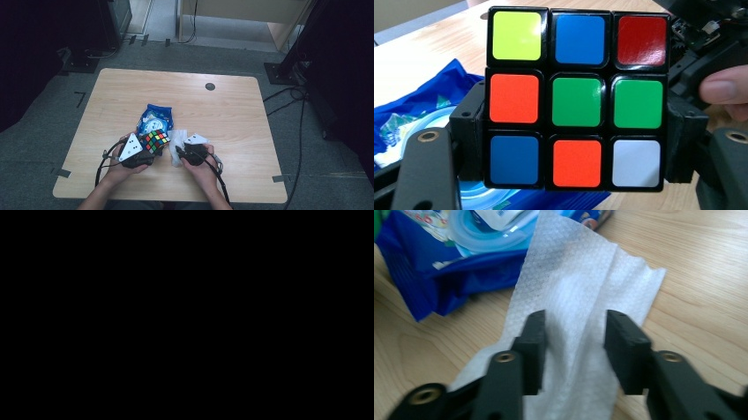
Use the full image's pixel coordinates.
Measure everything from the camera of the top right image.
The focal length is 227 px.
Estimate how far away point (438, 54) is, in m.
0.36
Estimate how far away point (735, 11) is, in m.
0.14
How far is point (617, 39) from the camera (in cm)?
7.6
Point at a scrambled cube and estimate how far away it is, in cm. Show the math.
Position in the image: (577, 96)
Edge pixels: (486, 96), (665, 102)
Size in pixels = √((665 - 486)² + (102 - 96)²) = 179 px
Physical size ≈ 6.0 cm
Distance = focal length × physical size / size in pixels = 227 × 6.0 / 179 = 7.6 cm
